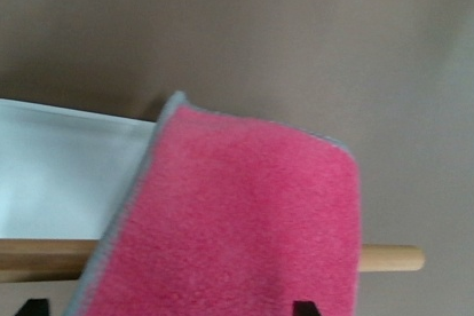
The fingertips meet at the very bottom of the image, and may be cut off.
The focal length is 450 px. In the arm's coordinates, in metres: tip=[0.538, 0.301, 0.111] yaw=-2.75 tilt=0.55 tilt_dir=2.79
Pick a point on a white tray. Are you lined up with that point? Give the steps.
White tray: pixel (47, 174)
Going straight down, the gripper lands at: (172, 312)
Offset right in the picture ~ -0.029 m
Offset up in the picture ~ 0.008 m
Picture right, in the arm's axes = (cos(yaw), sin(yaw)) = (cos(-2.75), sin(-2.75)) = (-0.924, -0.382)
Picture up, in the arm's axes = (-sin(yaw), cos(yaw)) = (0.382, -0.924)
Move = offset right * picture right + offset up * picture up = -0.029 * (-0.924, -0.382) + 0.008 * (0.382, -0.924) = (0.030, 0.004) m
Target = tip + move = (0.538, 0.301) + (0.030, 0.004) = (0.568, 0.305) m
Distance to move = sqrt(0.030**2 + 0.004**2) = 0.030 m
Lined up (within 0.02 m)? 0.030 >= 0.02, so no
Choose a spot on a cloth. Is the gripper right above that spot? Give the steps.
Cloth: pixel (220, 254)
Going straight down, the gripper lands at: (172, 312)
Offset right in the picture ~ 0.022 m
Offset up in the picture ~ 0.015 m
Picture right, in the arm's axes = (cos(yaw), sin(yaw)) = (cos(-2.75), sin(-2.75)) = (-0.924, -0.382)
Picture up, in the arm's axes = (-sin(yaw), cos(yaw)) = (0.382, -0.924)
Move = offset right * picture right + offset up * picture up = 0.022 * (-0.924, -0.382) + 0.015 * (0.382, -0.924) = (-0.015, -0.022) m
Target = tip + move = (0.538, 0.301) + (-0.015, -0.022) = (0.523, 0.279) m
Distance to move = sqrt((-0.015)**2 + (-0.022)**2) = 0.027 m
Lined up (within 0.02 m)? 0.027 >= 0.02, so no
